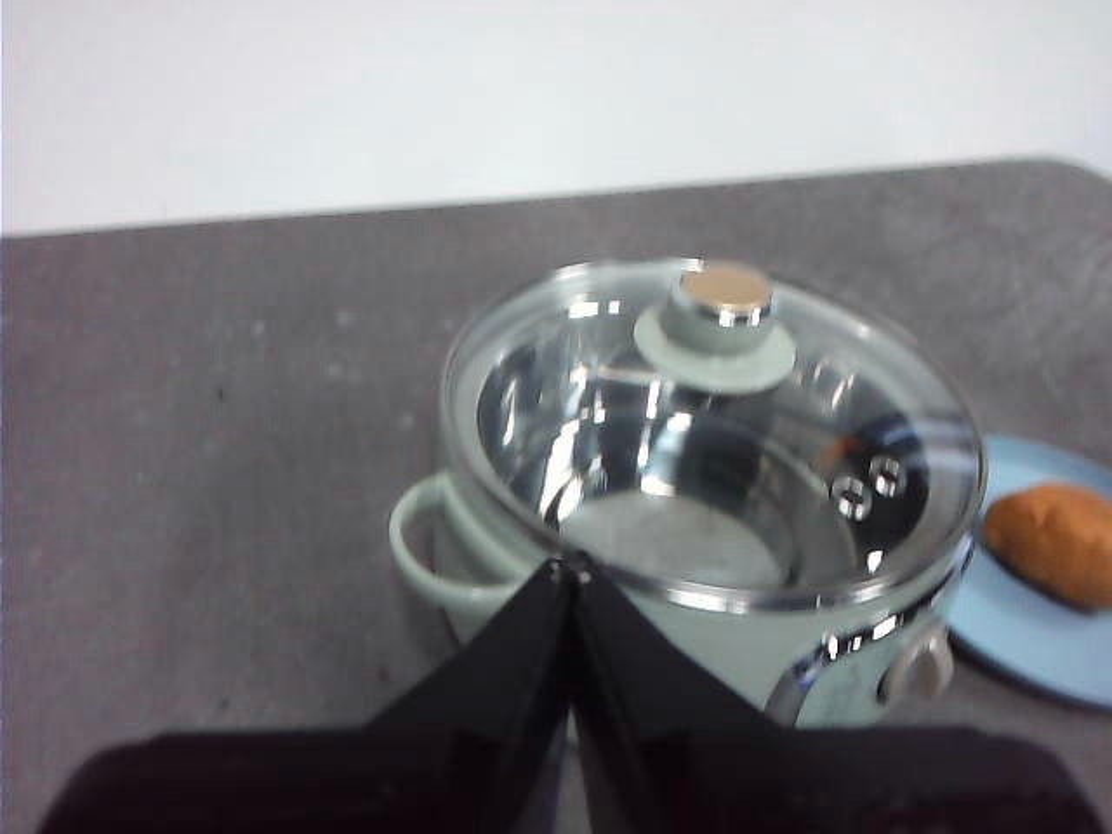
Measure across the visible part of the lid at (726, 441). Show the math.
True size ≈ 23.2 cm
Opposite edges: (468, 329), (957, 541)
Apparent size = √((957 - 468)² + (541 - 329)²) = 533 px
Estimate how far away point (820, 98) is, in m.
0.909
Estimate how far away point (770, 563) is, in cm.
44.0
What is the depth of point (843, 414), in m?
0.409
